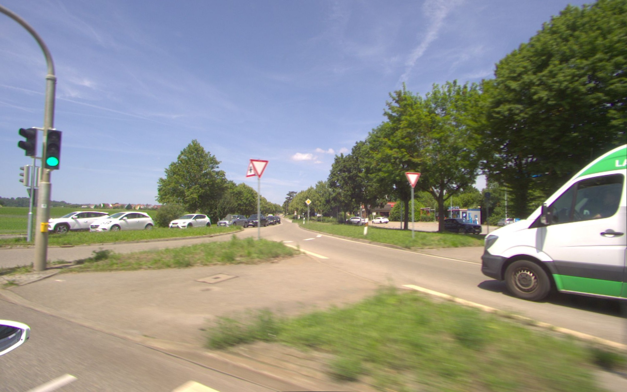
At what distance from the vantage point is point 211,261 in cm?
837

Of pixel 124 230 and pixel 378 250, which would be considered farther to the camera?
pixel 124 230

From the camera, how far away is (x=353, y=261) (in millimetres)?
9619

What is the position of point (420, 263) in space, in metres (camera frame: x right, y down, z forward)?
(3.30, 1.84, 9.94)

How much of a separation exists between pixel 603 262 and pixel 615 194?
2.08 m

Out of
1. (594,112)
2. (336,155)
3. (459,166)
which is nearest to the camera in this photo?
(594,112)

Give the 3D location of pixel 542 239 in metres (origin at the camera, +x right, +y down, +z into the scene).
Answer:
(3.88, 0.62, 5.45)

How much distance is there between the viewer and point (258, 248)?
9.64 meters

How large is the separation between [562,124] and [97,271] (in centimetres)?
1817

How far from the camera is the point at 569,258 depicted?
5133mm

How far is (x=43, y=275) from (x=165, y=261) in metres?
2.38

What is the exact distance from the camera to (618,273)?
4.64 meters

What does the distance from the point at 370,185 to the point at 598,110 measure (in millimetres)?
28898

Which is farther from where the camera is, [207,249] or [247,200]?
[247,200]

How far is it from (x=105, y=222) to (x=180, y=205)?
17.2m

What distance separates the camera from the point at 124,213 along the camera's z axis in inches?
854

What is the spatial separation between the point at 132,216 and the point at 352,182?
27.4 metres

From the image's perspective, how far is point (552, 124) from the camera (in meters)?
14.7

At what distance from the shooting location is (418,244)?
47.9ft

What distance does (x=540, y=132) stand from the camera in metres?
14.8

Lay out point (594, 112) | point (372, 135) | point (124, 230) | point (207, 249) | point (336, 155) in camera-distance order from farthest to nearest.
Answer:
point (336, 155) > point (372, 135) > point (124, 230) > point (594, 112) > point (207, 249)

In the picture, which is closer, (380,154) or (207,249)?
(207,249)

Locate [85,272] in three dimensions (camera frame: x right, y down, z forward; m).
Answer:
(-5.33, 1.57, 7.47)
